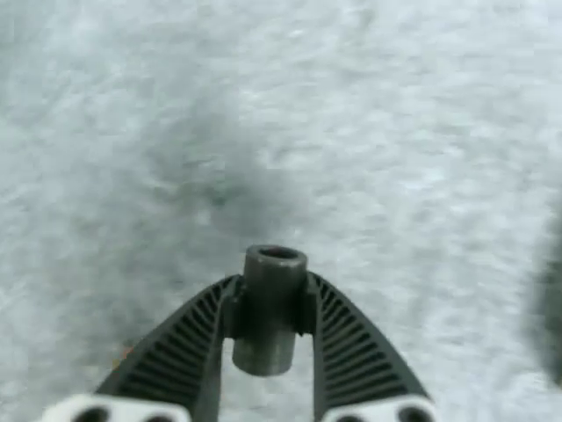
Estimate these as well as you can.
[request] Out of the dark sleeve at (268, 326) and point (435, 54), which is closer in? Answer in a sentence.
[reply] The dark sleeve at (268, 326) and point (435, 54) differ in depth, and the closer of them is the dark sleeve at (268, 326).
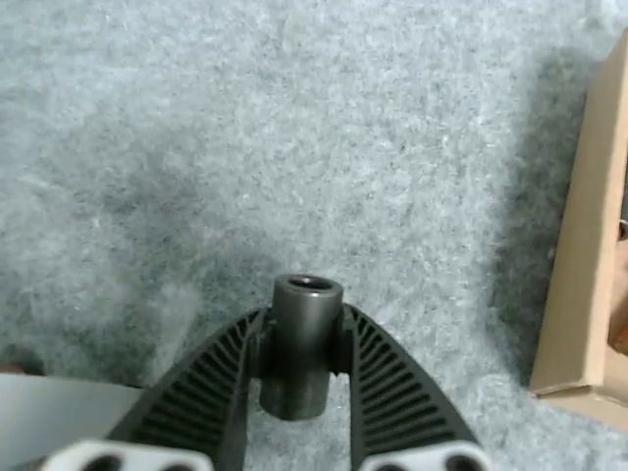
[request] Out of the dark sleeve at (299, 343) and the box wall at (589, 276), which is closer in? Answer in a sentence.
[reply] The dark sleeve at (299, 343) and the box wall at (589, 276) differ in depth, and the closer of them is the dark sleeve.
